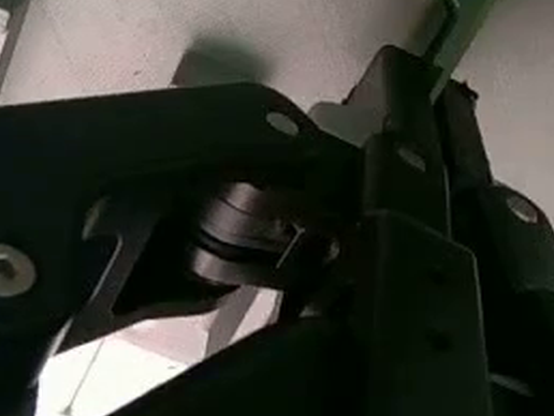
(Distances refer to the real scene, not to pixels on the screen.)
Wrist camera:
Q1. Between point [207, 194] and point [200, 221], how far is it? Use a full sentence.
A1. The straight-line distance between point [200, 221] and point [207, 194] is 5 mm.

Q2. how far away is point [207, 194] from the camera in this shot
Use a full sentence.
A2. From where the picture was taken, point [207, 194] is about 106 mm away.

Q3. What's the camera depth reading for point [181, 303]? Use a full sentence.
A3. From the viewpoint of this photo, point [181, 303] is 108 mm away.

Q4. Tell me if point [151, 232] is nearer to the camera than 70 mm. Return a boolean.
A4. False

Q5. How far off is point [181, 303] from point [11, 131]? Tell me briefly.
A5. Straight-line distance, point [11, 131] to point [181, 303]: 31 mm.

